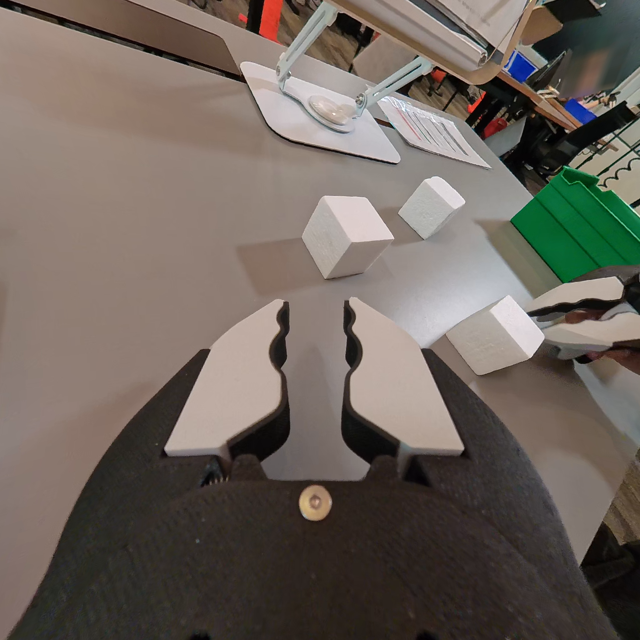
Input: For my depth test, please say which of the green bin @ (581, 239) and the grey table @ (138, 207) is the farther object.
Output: The green bin.
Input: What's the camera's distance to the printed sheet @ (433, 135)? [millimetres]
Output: 572 millimetres.
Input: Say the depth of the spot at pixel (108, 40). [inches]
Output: 11.2 inches.
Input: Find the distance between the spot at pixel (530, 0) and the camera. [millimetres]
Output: 298 millimetres.
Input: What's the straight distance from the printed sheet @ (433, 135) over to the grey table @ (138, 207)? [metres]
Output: 0.616 metres.
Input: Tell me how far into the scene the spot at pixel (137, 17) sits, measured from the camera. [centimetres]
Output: 31.6 centimetres.
